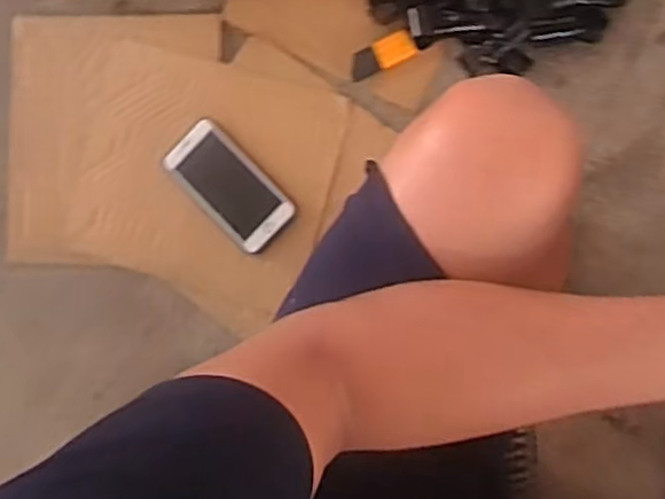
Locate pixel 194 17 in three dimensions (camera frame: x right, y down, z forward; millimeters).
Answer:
(-162, -273, 894)

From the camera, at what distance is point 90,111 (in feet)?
3.029

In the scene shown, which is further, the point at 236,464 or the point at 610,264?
the point at 610,264

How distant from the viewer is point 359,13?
83.4 cm

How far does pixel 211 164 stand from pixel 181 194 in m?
0.057

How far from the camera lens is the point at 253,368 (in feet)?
1.319

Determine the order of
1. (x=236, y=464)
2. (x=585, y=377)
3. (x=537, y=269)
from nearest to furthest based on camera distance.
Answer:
(x=236, y=464)
(x=585, y=377)
(x=537, y=269)

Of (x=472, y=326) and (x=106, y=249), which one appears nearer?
(x=472, y=326)

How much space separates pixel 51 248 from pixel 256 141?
0.289m

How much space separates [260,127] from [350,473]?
0.466 metres

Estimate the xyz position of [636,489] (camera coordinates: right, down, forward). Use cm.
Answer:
(33.7, 26.5, 84.2)

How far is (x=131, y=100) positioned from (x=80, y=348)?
0.310m

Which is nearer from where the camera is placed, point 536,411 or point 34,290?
point 536,411

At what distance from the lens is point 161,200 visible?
3.022ft

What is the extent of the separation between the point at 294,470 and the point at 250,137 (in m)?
0.584

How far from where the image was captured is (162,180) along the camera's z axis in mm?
918

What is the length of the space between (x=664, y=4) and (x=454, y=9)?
0.225m

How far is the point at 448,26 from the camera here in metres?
0.799

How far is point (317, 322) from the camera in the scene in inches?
16.18

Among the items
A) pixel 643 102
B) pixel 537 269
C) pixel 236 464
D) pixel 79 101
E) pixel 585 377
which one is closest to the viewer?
pixel 236 464

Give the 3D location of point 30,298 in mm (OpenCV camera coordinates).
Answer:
(-375, 61, 964)

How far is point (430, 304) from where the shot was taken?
1.361 ft

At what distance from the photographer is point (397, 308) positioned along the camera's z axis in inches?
16.33
